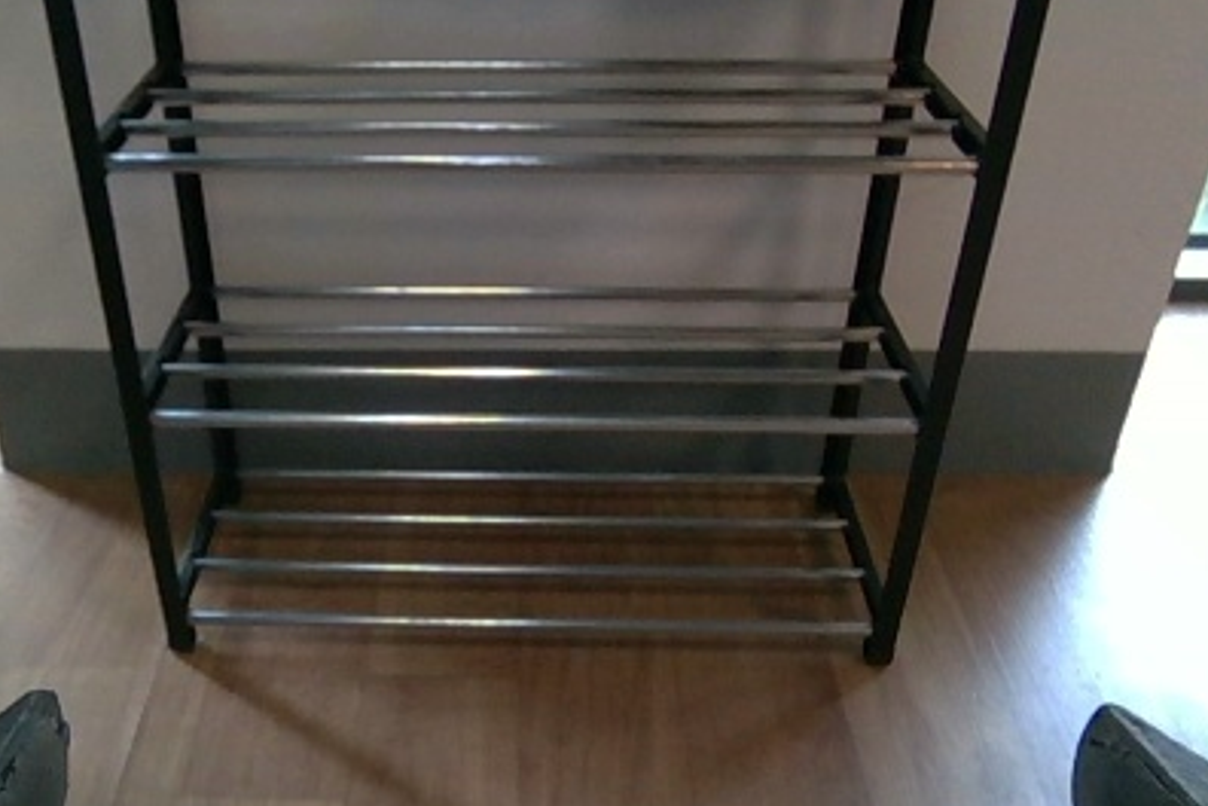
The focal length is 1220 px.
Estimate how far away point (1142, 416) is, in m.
1.135
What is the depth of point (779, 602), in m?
0.902
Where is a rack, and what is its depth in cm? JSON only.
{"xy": [495, 517], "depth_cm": 97.8}
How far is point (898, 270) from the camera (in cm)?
97.1
